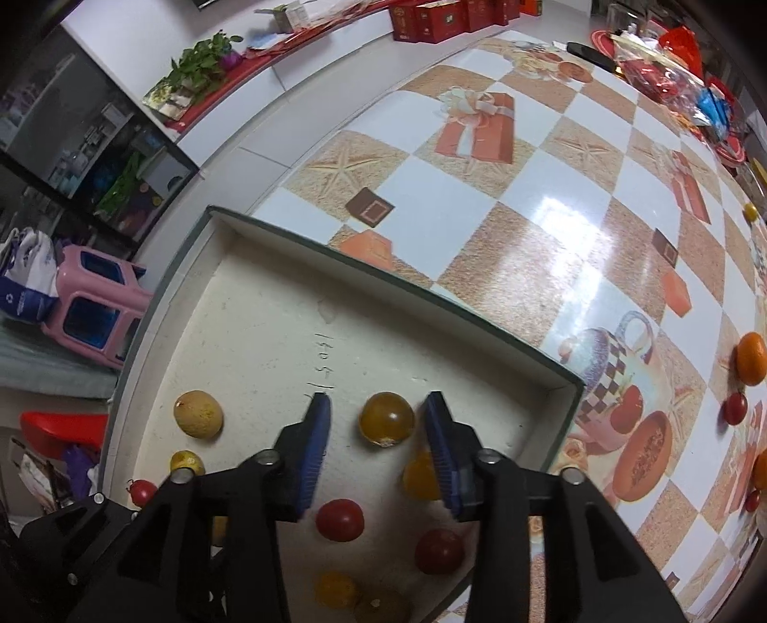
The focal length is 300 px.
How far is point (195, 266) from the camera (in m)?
0.15
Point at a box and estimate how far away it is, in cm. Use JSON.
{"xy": [269, 307], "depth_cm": 15.2}
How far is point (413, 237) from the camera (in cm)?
15.4
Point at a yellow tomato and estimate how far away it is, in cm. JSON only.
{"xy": [386, 418], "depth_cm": 11.1}
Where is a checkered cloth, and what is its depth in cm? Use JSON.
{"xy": [528, 230], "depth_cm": 14.3}
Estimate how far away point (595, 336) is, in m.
0.12
